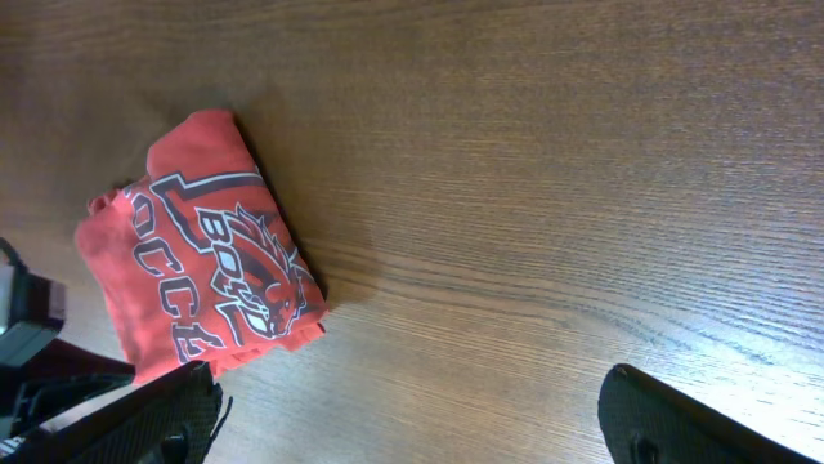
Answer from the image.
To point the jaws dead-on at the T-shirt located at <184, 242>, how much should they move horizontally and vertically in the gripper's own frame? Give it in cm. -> You'd move 15 centimeters left and 5 centimeters down.
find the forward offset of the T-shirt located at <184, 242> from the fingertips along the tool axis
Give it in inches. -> Still 7 inches.
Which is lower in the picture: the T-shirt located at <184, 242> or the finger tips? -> The finger tips are lower in the picture.
